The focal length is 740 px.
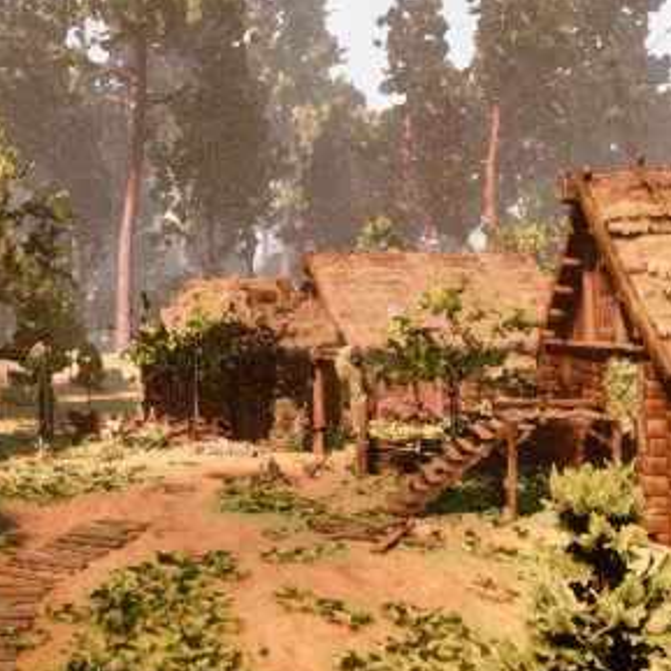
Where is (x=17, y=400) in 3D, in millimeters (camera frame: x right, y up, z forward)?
(-18271, -3731, 40194)

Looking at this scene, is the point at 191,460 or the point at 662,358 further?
the point at 191,460

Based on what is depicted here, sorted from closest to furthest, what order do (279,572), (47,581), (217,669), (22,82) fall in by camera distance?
(217,669), (47,581), (279,572), (22,82)

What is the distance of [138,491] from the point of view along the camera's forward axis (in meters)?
19.0

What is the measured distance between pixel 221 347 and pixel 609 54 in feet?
194

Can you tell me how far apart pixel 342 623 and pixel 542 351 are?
13.8 m

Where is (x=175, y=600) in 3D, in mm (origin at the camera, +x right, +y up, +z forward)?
(-2610, -4170, 11759)

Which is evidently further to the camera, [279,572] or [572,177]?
[572,177]

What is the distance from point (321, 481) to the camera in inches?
839

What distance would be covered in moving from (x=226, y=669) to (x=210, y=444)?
1568cm

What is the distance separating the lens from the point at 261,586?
12849mm

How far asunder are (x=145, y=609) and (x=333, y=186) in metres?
68.1

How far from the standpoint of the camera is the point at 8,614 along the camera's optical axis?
427 inches

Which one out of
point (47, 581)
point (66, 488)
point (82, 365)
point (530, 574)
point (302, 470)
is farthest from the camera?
point (82, 365)

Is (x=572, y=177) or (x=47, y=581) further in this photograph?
(x=572, y=177)

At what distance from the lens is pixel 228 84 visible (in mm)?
67262

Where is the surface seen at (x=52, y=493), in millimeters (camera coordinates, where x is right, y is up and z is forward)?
(-7055, -3898, 17653)

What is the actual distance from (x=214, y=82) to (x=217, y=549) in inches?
2324

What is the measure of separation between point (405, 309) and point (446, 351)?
54.4 ft

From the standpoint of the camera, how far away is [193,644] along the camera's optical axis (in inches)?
411

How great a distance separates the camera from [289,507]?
17.6m

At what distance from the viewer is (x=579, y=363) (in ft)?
68.6

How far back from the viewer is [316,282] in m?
36.4
